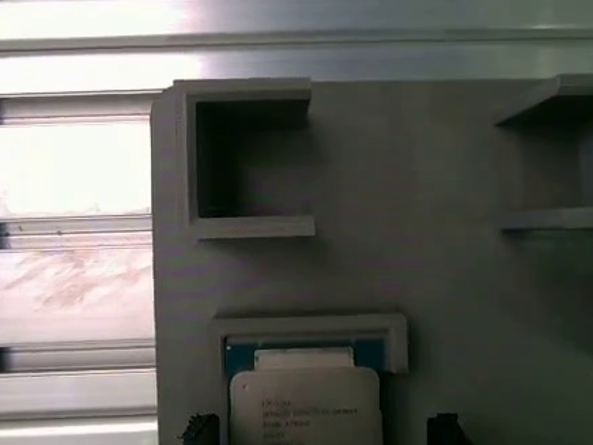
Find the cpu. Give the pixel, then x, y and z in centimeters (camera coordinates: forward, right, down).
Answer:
(306, 411), at (15.2, 0.3, 5.3)

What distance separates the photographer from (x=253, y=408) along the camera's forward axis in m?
0.151

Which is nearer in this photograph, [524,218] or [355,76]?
[524,218]

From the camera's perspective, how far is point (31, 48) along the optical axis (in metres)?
0.172

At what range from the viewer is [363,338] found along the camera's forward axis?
0.157 meters

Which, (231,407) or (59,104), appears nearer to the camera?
(231,407)

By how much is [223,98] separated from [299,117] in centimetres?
2.9

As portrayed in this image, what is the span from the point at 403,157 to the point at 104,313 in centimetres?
10.7

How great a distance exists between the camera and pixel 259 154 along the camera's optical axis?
168 millimetres

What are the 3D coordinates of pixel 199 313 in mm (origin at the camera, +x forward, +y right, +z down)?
(167, -30, 28)

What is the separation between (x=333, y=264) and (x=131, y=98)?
8.4 cm

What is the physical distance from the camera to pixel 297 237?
16.8 centimetres

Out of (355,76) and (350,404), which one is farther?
(355,76)

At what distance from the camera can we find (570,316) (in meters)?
0.171

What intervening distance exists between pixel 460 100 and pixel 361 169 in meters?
0.038

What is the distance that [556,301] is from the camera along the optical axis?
0.560ft

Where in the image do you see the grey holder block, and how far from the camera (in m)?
[469, 282], 0.170 m

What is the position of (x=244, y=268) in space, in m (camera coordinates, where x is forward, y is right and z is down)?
(0.168, -0.016, 0.014)

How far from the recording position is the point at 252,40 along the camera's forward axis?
0.174 meters
